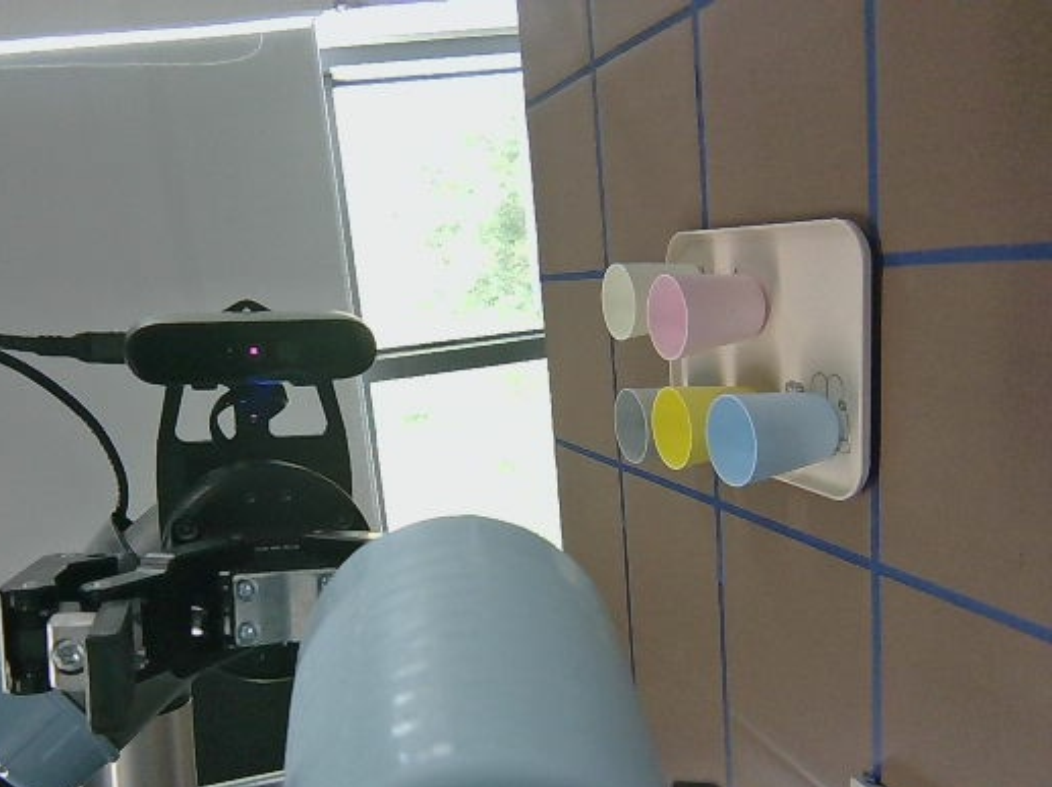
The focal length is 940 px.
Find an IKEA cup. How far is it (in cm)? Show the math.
Position in the image: (678, 417)
Edges: (700, 387), (700, 462)
Size in the image = 462 − 387 = 75 px
Actual size ≈ 6.8 cm
Depth = focal length × actual size / size in the image = 940 × 6.8 / 75 = 85.2 cm
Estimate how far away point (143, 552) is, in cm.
38.9
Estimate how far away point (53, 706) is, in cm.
41.7
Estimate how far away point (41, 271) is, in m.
2.304
